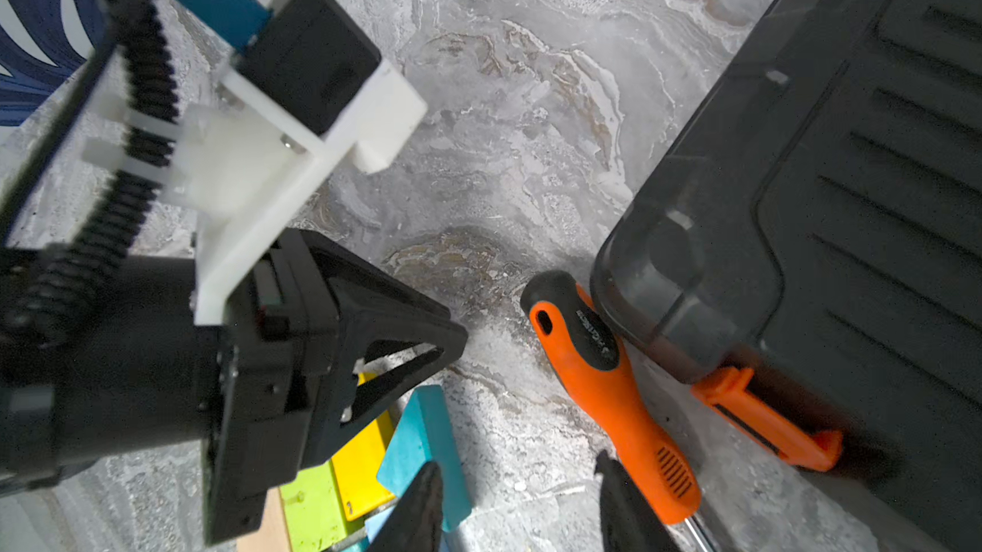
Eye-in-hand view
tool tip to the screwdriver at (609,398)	7 cm.
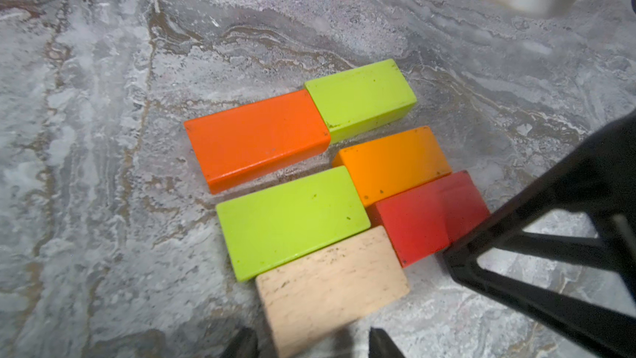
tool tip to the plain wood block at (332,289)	2 cm.
